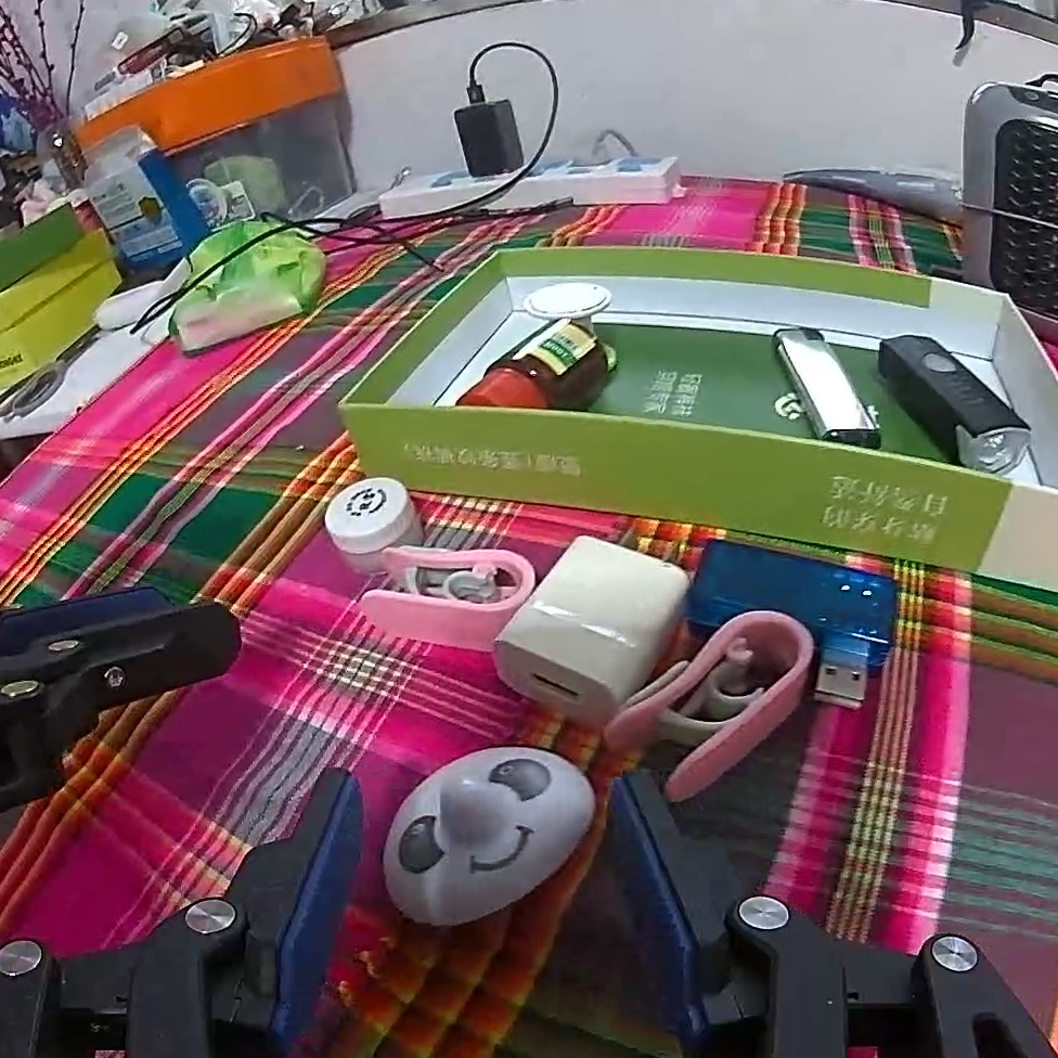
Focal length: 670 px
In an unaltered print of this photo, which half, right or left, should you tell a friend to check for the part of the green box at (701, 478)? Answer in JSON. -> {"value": "right"}
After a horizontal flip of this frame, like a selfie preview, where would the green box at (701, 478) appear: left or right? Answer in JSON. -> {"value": "left"}
